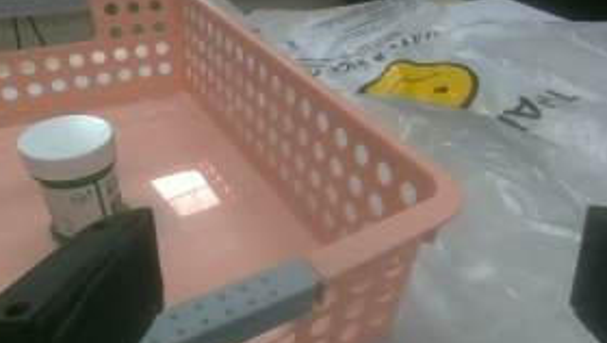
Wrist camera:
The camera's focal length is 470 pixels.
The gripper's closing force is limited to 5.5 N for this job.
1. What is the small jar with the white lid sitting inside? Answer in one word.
Basket
2. Can you tell if the spot at x=514, y=333 is closer to the camera than the spot at x=428, y=176? True or false?
false
3. Please compare the grey handle located at x=222, y=313 and the spot at x=532, y=109 and say which is nearer to the camera.
grey handle located at x=222, y=313
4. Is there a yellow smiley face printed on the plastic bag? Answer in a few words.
Yes, there is.
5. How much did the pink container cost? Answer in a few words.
Can't tell from the photo.
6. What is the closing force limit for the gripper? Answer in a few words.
5.5 N
